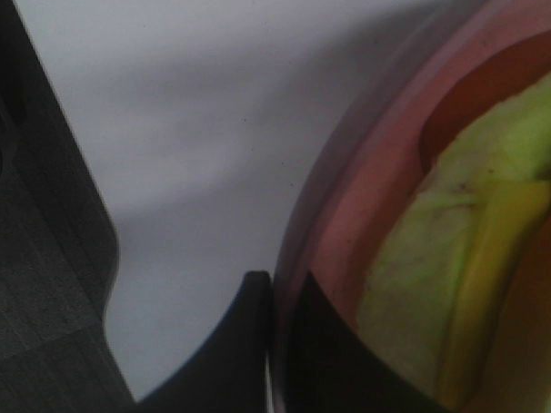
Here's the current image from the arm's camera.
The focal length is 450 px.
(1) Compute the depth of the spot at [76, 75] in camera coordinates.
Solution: The depth of the spot at [76, 75] is 17.9 centimeters.
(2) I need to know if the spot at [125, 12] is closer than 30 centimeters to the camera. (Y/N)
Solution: Y
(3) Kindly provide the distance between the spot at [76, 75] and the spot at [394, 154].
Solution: From the spot at [76, 75] to the spot at [394, 154] it is 13.1 centimeters.
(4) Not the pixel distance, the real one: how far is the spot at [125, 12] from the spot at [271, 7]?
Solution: In the real scene, the spot at [125, 12] and the spot at [271, 7] are separated by 6.0 centimeters, point to point.
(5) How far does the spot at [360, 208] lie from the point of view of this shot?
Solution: The spot at [360, 208] appears at a camera distance of 12.2 centimeters.
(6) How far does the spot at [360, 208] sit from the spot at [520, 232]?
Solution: A straight line from the spot at [520, 232] to the spot at [360, 208] would be 4.4 centimeters long.
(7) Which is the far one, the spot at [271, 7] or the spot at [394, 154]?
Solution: For the spot at [271, 7] versus the spot at [394, 154], the deeper object is the spot at [271, 7].
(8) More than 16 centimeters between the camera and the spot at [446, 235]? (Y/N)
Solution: N
